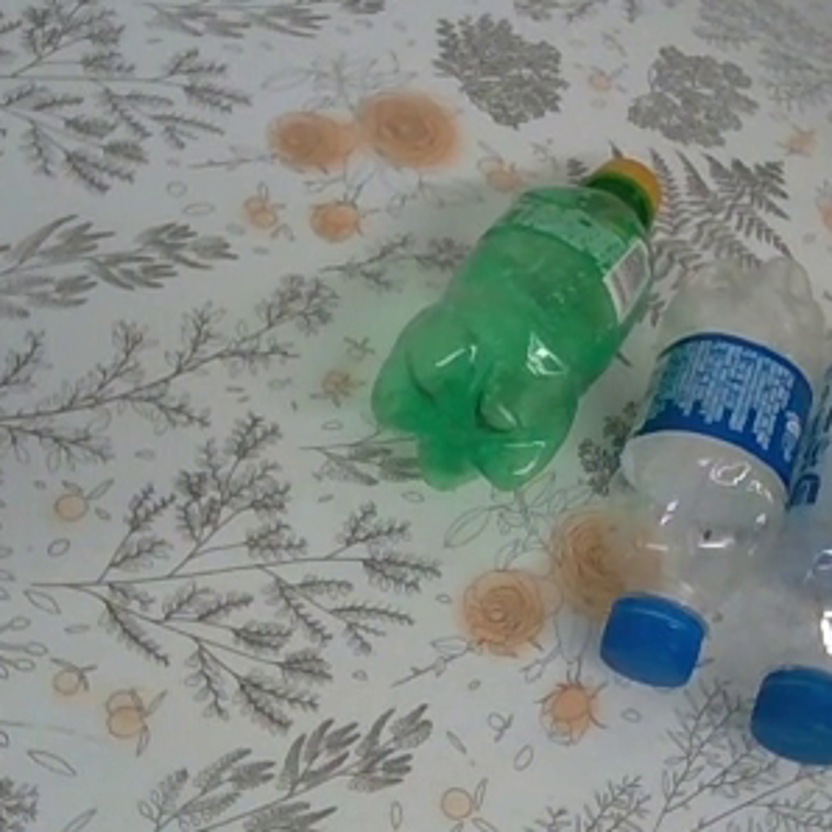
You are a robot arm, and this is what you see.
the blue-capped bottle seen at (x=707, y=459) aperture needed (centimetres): 5.3
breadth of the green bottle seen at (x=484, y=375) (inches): 2.2
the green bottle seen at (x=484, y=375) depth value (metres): 0.326
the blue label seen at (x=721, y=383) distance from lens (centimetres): 36.2
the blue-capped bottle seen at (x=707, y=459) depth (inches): 13.8
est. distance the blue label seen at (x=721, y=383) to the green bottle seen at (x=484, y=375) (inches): 3.3
